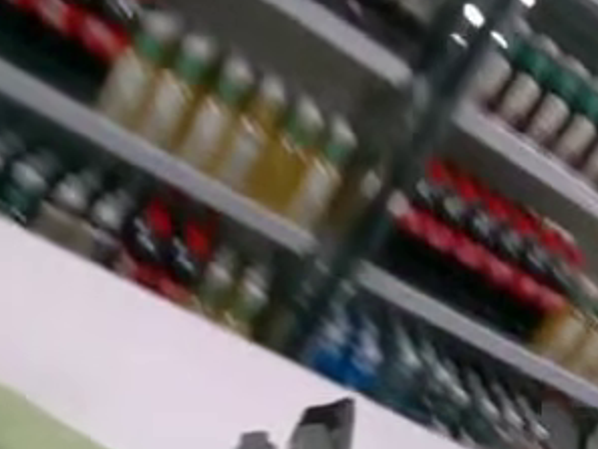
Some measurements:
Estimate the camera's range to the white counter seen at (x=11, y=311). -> The z-distance from the camera to the white counter seen at (x=11, y=311) is 16.4 in.
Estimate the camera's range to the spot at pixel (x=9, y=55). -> The z-distance from the camera to the spot at pixel (x=9, y=55) is 47.0 in.
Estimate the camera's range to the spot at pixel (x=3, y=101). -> The z-distance from the camera to the spot at pixel (x=3, y=101) is 55.9 in.
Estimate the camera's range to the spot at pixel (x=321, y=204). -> The z-distance from the camera to the spot at pixel (x=321, y=204) is 49.5 in.
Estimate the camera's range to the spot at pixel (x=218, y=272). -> The z-distance from the camera to the spot at pixel (x=218, y=272) is 50.5 in.
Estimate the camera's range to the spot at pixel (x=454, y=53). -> The z-distance from the camera to the spot at pixel (x=454, y=53) is 43.3 in.
